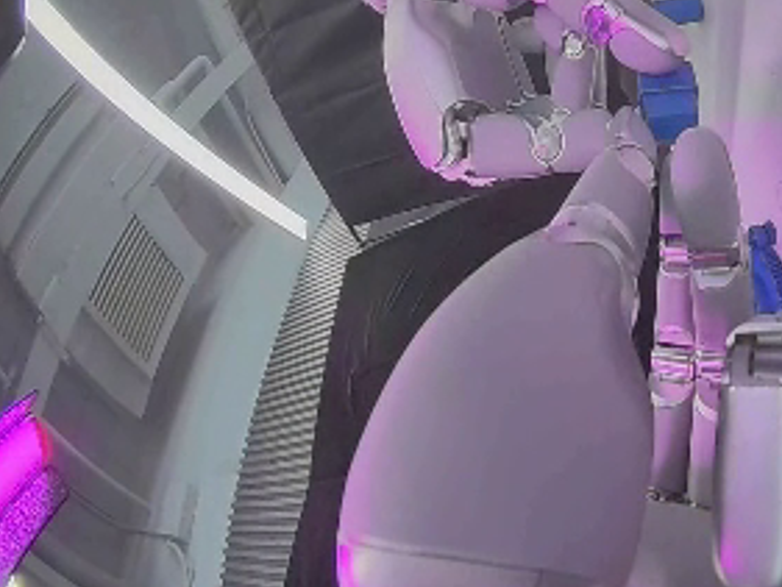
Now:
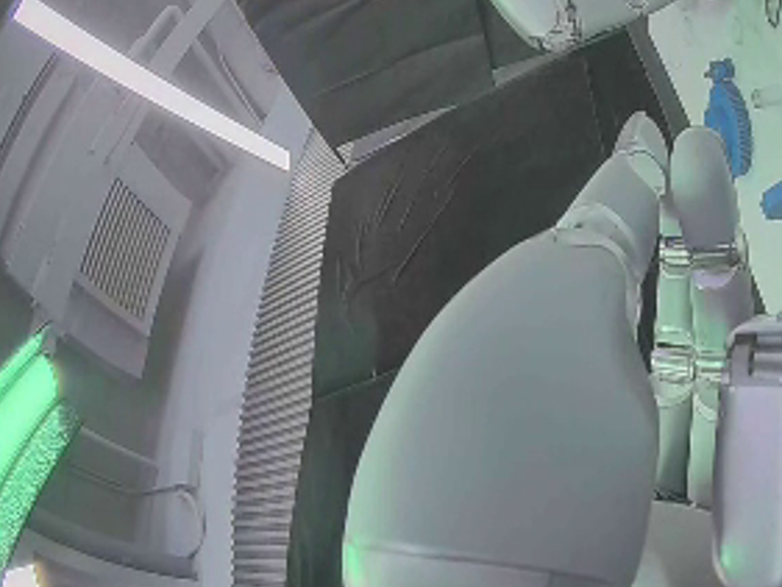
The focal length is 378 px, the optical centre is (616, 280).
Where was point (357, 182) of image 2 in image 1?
[372, 262]
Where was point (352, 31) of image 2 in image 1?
[373, 113]
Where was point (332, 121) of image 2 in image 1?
[350, 199]
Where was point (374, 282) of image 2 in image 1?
[381, 371]
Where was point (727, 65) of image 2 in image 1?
[769, 234]
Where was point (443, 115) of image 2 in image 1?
[461, 205]
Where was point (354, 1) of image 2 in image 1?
[377, 83]
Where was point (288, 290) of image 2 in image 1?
[296, 360]
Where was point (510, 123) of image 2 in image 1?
[527, 221]
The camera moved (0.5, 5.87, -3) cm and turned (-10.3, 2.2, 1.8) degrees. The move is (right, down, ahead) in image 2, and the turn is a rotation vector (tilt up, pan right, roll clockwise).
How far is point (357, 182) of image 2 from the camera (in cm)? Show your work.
In image 1: (372, 262)
Lens distortion: too large to triangulate
Depth ≈ 126.3 cm
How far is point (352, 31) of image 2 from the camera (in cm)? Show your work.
In image 1: (373, 113)
Lens distortion: too large to triangulate
Depth ≈ 100.0 cm
